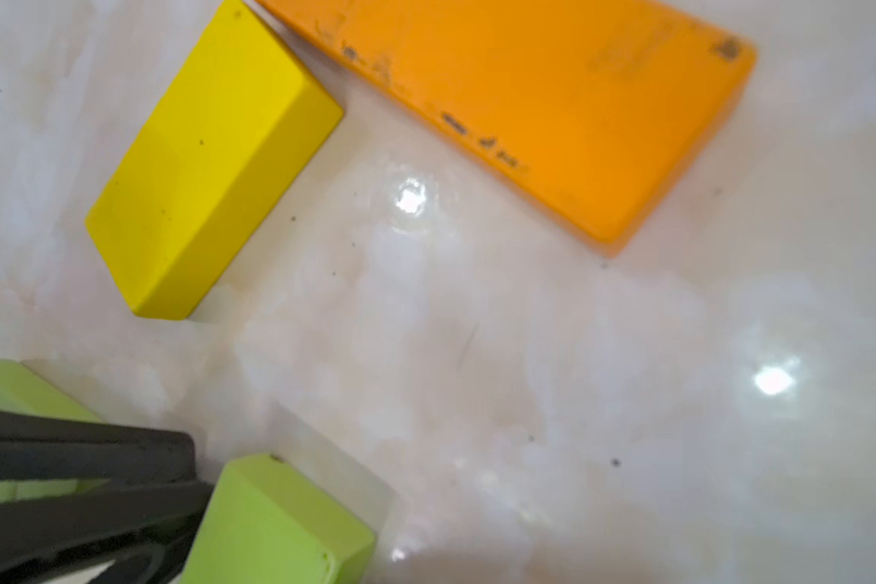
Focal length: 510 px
Input: Which one is deeper in the image, the orange block at pixel [504, 60] or the short yellow block at pixel [213, 154]?
Output: short yellow block
Input: What's the 3D distance the orange block at pixel [504, 60] to the short yellow block at pixel [213, 154] in inches? Roughly is fine. Digits only.
Output: 2
